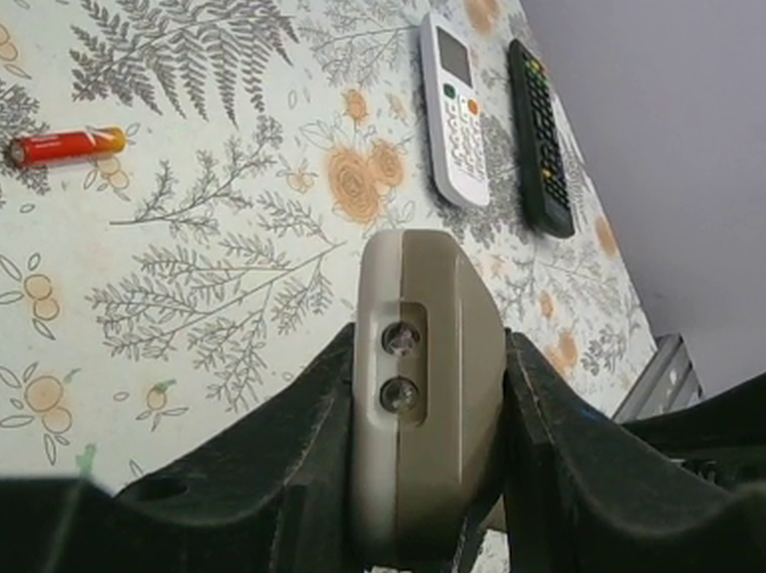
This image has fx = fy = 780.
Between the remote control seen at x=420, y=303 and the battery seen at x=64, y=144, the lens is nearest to the remote control.
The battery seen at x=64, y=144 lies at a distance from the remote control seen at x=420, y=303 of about 22.1cm.
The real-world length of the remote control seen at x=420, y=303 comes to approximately 4.5cm.
